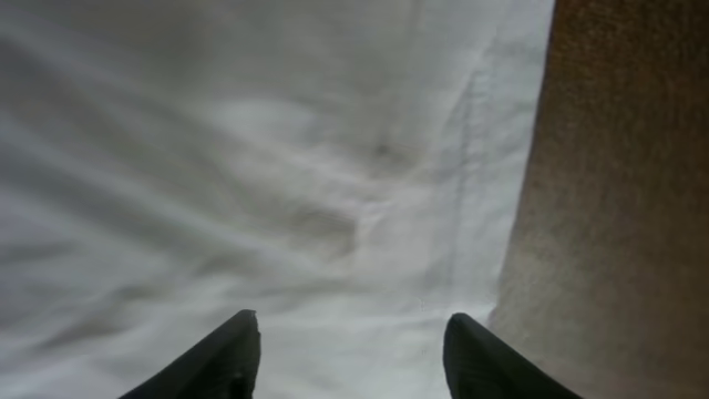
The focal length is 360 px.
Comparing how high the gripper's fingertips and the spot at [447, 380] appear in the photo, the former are higher.
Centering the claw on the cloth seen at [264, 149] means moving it 30 mm left and 35 mm up.
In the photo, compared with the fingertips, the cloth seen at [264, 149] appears higher.
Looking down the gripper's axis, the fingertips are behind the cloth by 48 mm.
